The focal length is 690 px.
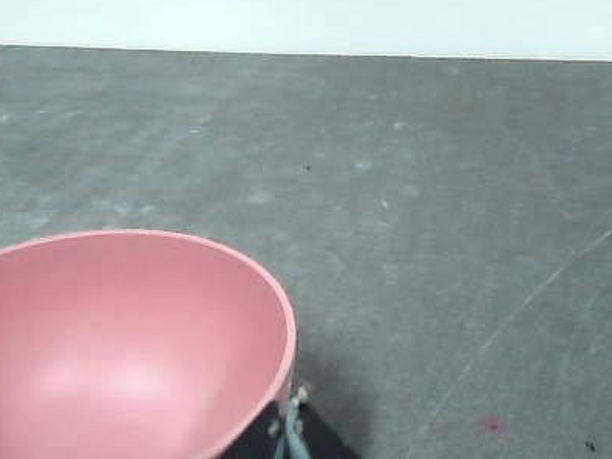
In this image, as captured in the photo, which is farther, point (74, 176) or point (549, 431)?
point (74, 176)

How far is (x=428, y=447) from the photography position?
279 mm

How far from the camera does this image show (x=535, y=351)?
329mm

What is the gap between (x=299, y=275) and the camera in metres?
0.390

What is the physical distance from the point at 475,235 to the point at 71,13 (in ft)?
1.907

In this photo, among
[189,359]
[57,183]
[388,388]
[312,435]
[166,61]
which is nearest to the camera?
[312,435]

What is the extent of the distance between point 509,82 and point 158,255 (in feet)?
1.585

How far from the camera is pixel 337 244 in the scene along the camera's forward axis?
418mm

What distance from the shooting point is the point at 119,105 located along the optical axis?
63.9 centimetres

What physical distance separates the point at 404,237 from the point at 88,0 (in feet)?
1.767

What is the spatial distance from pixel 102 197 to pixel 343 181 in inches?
6.62

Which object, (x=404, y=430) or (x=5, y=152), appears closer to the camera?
(x=404, y=430)

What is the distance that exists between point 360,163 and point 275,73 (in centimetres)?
23.0

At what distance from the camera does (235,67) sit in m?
0.736

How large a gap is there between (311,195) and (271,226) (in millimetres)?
49

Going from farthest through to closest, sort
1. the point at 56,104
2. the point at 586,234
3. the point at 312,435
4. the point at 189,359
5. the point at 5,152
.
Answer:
the point at 56,104 > the point at 5,152 > the point at 586,234 > the point at 189,359 > the point at 312,435

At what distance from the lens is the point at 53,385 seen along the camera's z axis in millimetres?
275

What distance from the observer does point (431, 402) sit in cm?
30.2

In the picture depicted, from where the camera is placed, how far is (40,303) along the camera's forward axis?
27.9 cm

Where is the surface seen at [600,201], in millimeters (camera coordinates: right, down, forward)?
(188, -17, 456)

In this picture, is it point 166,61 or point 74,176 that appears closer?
point 74,176

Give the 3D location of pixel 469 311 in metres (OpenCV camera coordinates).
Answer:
(0.084, 0.042, 0.358)

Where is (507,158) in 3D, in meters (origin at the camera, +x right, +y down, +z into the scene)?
(0.147, -0.051, 0.519)
